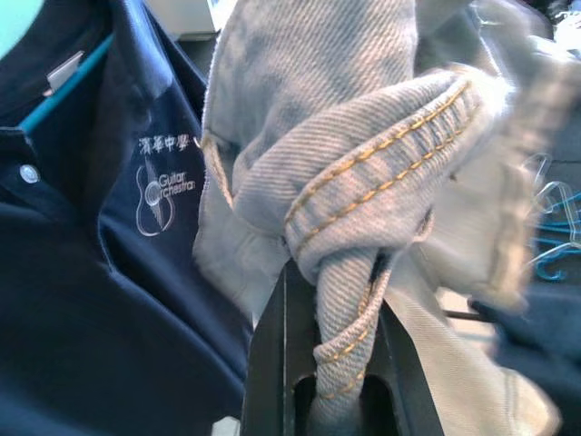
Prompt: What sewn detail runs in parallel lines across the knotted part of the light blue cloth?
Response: Yellow-orange double stitching

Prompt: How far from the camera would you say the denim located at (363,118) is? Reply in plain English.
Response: The depth is 6.6 cm.

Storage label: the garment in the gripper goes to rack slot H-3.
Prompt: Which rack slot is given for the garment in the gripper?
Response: The garment in the gripper goes to rack slot H-3.

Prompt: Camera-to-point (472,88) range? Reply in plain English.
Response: 7.2 cm from the camera.

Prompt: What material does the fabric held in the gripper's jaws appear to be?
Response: Denim

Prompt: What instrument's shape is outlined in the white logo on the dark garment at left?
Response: A guitar

